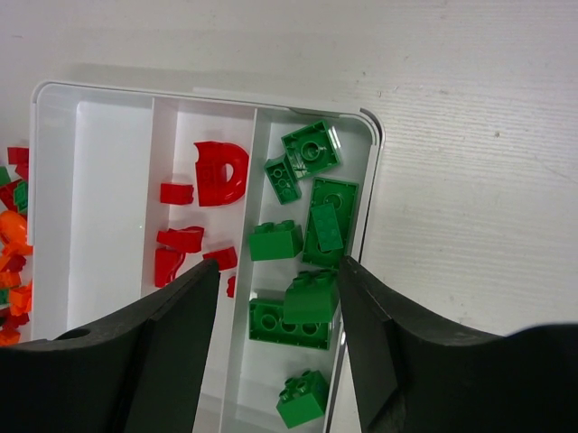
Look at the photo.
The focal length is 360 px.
Which one is more distant from the lens: the spot at pixel <204, 53> or the spot at pixel <562, 98>? Answer: the spot at pixel <204, 53>
Which one is more distant from the lens: the spot at pixel <403, 239> or the spot at pixel <356, 290>? Answer: the spot at pixel <403, 239>
How far is the spot at pixel <204, 53> located from the spot at pixel <403, 239>, in mm? Answer: 213 mm
Find the distance between the spot at pixel <289, 25> and the spot at pixel <356, 290>. Measure in mm. Answer: 231 mm
What is the depth value of the spot at pixel <289, 25>, in mm? Answer: 266 mm
